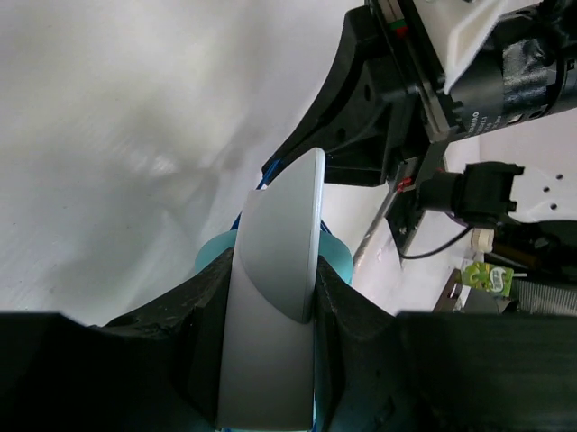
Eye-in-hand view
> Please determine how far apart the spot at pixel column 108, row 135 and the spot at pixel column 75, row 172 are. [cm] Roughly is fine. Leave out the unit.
3
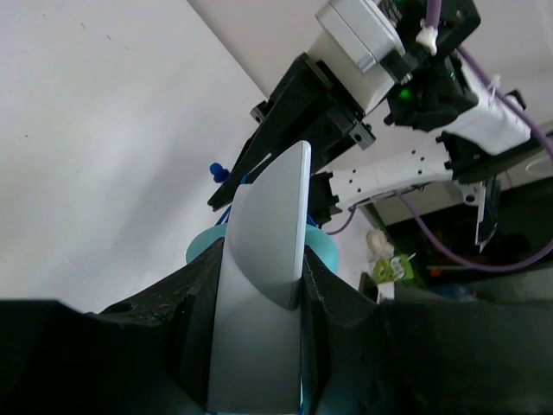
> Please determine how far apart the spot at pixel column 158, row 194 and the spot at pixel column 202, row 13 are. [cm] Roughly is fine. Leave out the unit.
47
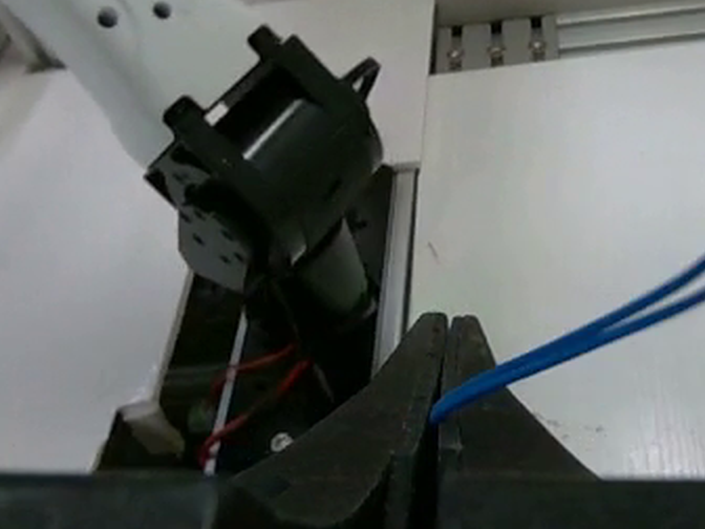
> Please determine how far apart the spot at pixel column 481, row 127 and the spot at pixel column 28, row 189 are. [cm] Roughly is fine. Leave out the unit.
30
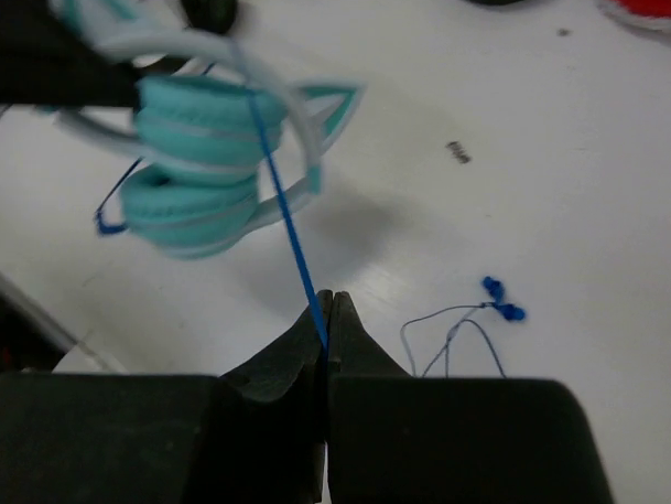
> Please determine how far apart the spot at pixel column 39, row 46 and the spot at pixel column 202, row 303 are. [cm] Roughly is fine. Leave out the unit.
30
